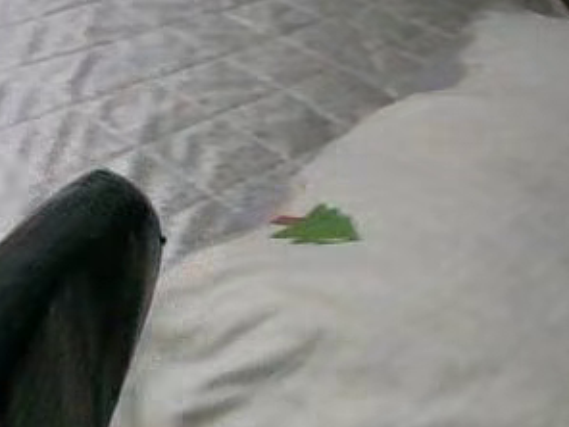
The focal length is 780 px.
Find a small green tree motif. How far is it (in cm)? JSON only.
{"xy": [325, 227], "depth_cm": 44.9}
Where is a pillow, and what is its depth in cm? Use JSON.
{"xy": [441, 395], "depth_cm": 37.0}
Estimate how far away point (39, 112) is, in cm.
73.6
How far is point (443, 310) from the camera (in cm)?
39.5
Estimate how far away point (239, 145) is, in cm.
73.7
